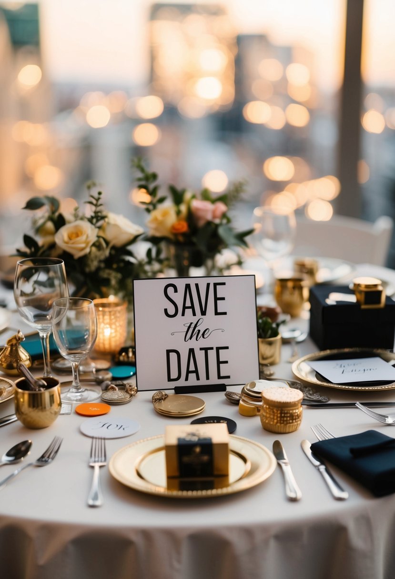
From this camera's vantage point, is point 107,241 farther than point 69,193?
No

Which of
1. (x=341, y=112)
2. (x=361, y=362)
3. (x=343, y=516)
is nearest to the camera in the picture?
(x=343, y=516)

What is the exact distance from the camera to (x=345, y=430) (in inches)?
39.0

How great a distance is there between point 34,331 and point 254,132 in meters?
2.57

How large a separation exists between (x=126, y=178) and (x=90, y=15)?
0.99 metres

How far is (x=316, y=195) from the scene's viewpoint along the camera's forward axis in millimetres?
3709

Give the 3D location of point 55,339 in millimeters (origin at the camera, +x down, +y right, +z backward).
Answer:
(93, -261, -1078)

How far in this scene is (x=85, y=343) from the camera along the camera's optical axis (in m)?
1.08

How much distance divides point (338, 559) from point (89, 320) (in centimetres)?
57

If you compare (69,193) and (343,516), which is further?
(69,193)

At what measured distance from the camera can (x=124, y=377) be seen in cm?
122

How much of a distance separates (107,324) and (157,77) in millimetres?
2659

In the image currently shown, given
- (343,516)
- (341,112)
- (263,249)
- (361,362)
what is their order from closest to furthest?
1. (343,516)
2. (361,362)
3. (263,249)
4. (341,112)

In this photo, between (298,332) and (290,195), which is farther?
(290,195)

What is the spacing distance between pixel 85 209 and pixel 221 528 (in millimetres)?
1522

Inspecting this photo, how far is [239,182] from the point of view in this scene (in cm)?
164

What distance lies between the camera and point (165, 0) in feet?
11.4

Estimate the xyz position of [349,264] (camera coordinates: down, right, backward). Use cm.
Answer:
(-8, 53, -202)

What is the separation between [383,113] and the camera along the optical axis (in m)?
3.48

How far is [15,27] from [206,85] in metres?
1.21

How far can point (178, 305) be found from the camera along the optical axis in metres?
1.16

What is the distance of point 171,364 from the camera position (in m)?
1.15

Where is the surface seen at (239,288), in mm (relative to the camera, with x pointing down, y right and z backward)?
(-1, 84, -1177)
